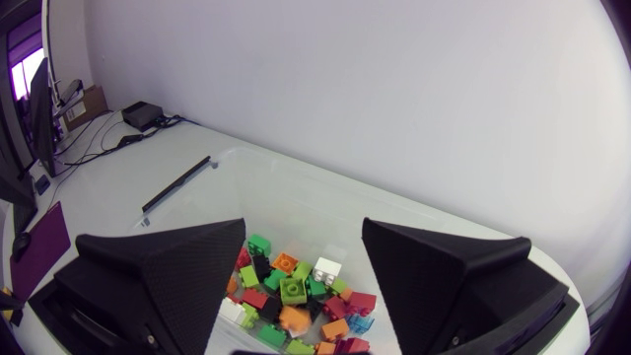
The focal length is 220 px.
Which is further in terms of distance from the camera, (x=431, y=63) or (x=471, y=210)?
(x=471, y=210)

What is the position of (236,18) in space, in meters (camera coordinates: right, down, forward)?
(-0.170, -0.357, 0.437)

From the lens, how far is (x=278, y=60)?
45.7 cm

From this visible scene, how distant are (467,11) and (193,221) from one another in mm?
514

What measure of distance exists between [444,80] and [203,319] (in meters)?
0.434

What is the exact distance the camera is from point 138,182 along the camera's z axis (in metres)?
0.463

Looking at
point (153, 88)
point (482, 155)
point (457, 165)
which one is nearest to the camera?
point (482, 155)

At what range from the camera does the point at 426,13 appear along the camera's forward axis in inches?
10.63

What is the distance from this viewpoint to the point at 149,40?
24.67 inches

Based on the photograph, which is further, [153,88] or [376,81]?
[153,88]

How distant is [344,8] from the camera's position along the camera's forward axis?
1.087ft

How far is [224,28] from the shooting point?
46.6 cm

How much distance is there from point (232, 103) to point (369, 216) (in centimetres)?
51.4

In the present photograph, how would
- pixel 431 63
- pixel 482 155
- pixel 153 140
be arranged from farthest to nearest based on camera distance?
pixel 153 140, pixel 482 155, pixel 431 63

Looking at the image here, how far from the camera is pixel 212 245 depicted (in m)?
0.073

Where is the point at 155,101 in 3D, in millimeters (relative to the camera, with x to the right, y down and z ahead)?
(-678, -292, 810)

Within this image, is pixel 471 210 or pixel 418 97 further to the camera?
pixel 471 210

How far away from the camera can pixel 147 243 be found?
0.171 ft

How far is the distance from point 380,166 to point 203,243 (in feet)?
1.516

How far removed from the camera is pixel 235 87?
0.558 metres

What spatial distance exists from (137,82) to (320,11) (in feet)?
3.246

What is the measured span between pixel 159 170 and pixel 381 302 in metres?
0.592

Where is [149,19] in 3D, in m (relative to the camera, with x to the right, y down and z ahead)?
(-0.608, -0.569, 0.564)
